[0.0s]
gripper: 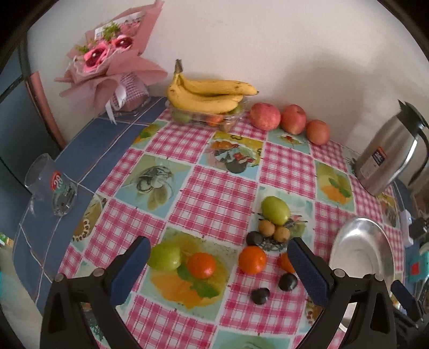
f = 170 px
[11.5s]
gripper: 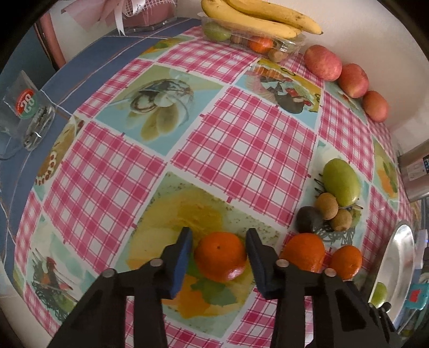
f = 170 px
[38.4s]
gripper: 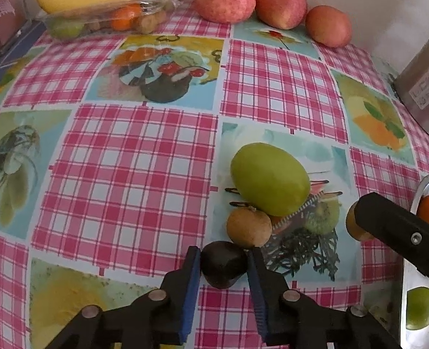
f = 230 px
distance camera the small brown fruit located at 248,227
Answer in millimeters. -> 121 mm.
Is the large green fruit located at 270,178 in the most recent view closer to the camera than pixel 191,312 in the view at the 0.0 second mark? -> Yes.
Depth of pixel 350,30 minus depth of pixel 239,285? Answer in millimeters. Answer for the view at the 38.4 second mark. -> 106 mm.
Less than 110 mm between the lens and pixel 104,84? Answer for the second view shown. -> No.
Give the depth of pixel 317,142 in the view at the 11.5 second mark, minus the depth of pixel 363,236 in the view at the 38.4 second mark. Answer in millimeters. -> 70 mm.
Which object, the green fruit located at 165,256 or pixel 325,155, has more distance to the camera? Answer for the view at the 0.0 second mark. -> Pixel 325,155.
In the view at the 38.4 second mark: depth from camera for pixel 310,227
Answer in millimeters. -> 146 mm.
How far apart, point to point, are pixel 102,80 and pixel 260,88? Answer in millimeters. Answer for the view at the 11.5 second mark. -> 230 mm.
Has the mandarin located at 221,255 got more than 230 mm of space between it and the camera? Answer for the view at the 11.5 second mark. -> No.
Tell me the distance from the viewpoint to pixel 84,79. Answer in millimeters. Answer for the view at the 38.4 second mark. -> 177 mm.
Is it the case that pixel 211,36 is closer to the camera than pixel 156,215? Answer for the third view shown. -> No.
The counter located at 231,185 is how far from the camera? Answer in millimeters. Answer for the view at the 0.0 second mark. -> 294 mm.
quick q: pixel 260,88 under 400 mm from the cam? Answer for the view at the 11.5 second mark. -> Yes.
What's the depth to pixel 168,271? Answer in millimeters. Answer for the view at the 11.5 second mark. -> 72 mm.
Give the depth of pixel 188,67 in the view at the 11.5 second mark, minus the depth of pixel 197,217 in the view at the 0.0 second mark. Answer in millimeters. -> -81 mm.
